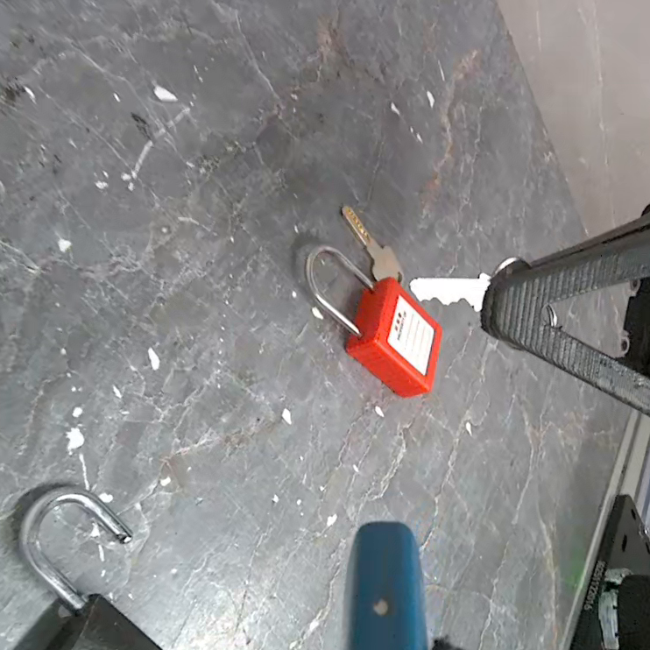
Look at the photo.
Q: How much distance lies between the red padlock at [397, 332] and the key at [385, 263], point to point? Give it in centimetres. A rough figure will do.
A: 5
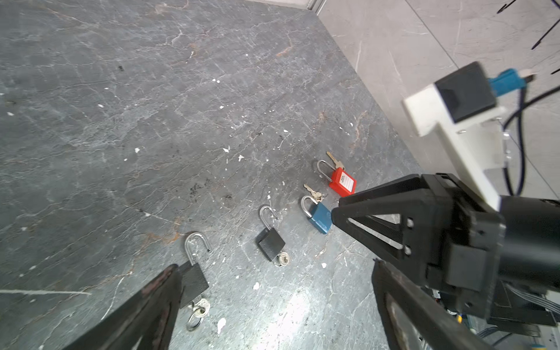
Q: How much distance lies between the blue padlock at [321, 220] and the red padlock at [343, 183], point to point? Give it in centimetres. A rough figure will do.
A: 9
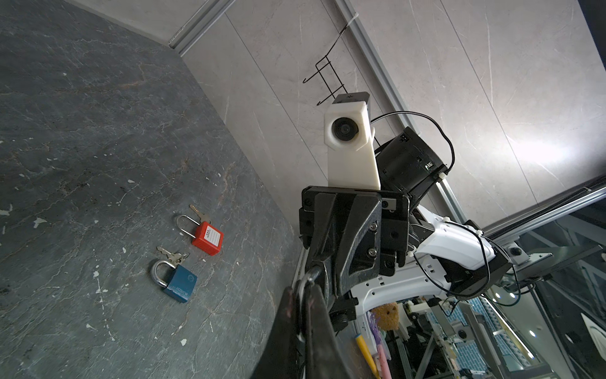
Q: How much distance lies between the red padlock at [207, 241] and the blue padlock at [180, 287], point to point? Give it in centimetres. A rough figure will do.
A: 8
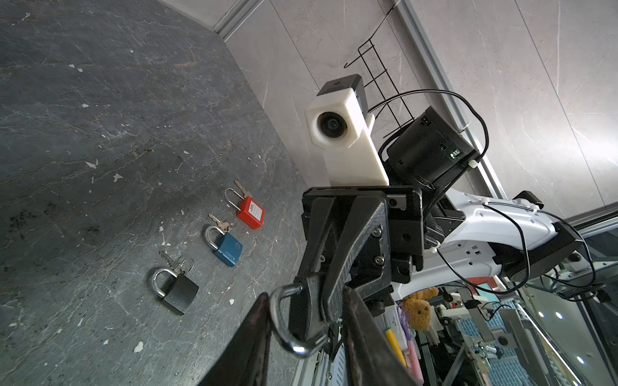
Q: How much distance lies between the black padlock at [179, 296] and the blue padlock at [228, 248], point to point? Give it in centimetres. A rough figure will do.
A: 9
